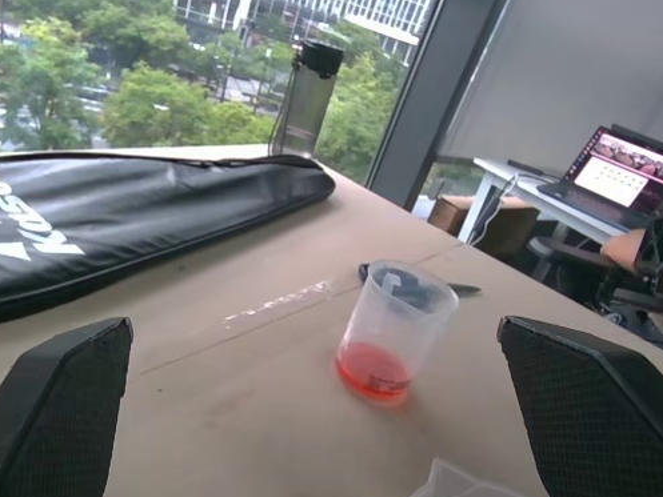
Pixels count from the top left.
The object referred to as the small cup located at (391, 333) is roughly eleven centimetres long.
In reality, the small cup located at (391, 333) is six centimetres wide.
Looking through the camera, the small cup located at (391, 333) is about thirty-nine centimetres away.
